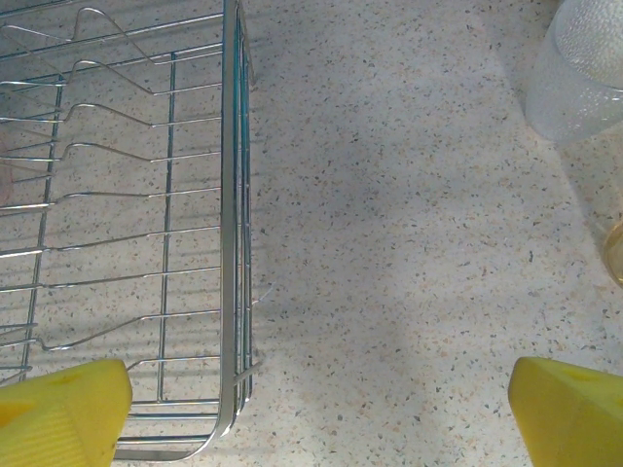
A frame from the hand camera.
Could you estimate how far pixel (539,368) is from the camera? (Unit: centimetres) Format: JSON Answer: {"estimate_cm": 8.2}
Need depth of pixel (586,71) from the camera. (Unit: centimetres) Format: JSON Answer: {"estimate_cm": 21.6}
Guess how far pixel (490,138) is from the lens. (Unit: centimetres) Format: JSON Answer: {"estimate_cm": 28.2}
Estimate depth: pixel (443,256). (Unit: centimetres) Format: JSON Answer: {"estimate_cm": 26.8}
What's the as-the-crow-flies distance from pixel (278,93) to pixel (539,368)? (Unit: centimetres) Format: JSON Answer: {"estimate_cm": 29.7}
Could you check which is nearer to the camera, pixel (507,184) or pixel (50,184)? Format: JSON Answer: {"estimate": "pixel (507,184)"}
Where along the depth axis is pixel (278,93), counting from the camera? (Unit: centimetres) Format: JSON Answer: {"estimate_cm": 32.5}
